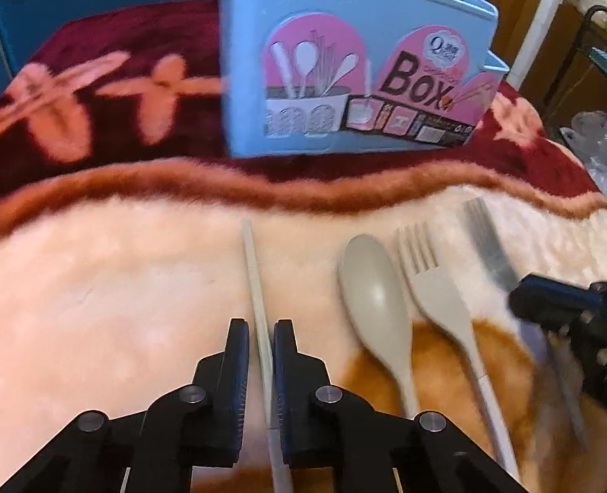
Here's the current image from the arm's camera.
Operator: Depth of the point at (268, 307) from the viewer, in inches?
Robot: Around 5.1 inches
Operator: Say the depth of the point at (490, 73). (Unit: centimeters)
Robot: Around 17.0 centimeters
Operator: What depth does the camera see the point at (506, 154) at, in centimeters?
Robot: Around 22.9 centimeters
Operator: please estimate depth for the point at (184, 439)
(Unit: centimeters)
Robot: Around 6.2 centimeters
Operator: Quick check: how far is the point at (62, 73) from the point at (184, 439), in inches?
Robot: Around 11.9 inches
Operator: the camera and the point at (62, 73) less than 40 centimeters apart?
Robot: Yes
